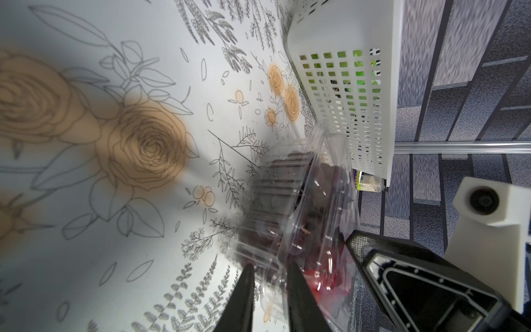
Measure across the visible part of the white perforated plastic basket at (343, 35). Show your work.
Real span ≈ 10.0 cm
Edge pixels: (304, 87), (397, 93)
Apparent span = √((397 − 304)² + (93 − 87)²) = 93 px
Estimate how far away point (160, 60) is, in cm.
9.7
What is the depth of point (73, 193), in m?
0.071
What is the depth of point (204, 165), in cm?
12.3
